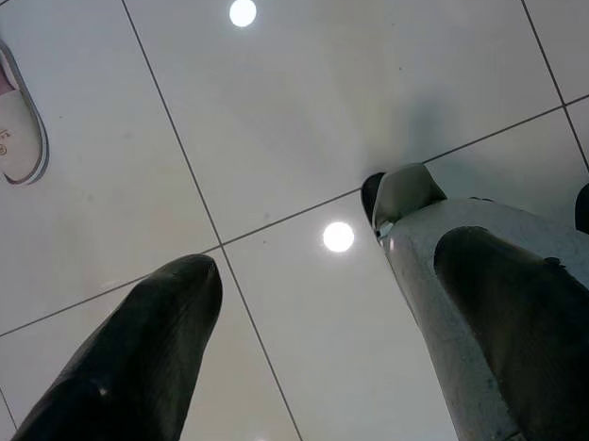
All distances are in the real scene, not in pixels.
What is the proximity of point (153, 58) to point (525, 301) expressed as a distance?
0.649 metres

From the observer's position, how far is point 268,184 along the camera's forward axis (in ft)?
2.009

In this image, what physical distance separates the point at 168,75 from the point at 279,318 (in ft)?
1.401

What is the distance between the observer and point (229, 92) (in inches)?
23.37

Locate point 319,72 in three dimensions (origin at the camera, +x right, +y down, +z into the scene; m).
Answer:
(0.037, -0.223, 0.575)

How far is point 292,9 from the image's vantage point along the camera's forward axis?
22.36 inches

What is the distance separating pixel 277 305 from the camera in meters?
0.637

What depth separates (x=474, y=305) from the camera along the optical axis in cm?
8.9

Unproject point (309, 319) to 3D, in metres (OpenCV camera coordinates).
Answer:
(0.024, 0.163, 0.632)

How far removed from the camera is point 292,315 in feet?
2.085

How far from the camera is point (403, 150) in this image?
58.1 centimetres

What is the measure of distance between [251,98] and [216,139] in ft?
0.279

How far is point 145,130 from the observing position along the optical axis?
0.616 meters

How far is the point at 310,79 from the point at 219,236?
0.285 metres

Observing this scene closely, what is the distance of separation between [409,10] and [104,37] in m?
0.468

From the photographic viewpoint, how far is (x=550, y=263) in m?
0.075

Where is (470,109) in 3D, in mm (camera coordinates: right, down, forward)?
(261, -165, 567)

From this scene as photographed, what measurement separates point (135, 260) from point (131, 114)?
0.240 m
